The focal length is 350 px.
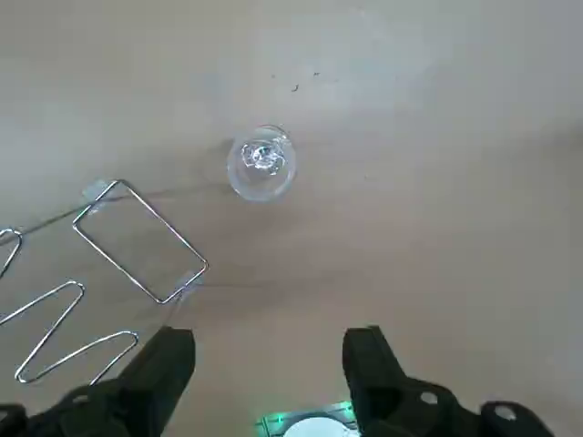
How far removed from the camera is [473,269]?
0.613 m

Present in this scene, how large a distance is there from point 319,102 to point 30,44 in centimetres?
40.8

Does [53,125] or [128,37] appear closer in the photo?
[128,37]

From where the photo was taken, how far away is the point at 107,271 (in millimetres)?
589

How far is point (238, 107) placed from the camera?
51.8 centimetres

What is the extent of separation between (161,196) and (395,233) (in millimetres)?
384

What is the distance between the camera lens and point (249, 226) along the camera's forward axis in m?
0.574

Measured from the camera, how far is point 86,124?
51.7cm

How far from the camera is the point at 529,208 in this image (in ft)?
1.904

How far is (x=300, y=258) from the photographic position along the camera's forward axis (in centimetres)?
59.4

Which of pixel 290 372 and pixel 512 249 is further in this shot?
pixel 290 372

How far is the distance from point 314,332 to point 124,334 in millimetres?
342

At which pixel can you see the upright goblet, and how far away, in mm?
(261, 164), 544 mm

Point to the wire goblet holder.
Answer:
(163, 224)

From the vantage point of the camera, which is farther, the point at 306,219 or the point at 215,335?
the point at 215,335

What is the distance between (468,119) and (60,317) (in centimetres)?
75.2

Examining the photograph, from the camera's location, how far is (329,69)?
506 mm

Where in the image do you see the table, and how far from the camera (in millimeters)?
[428,136], 538 millimeters

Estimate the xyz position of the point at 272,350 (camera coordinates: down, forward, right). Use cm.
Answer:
(23.8, 64.9, -4.0)

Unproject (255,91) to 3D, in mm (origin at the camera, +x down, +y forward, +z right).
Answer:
(-191, 511, -56)
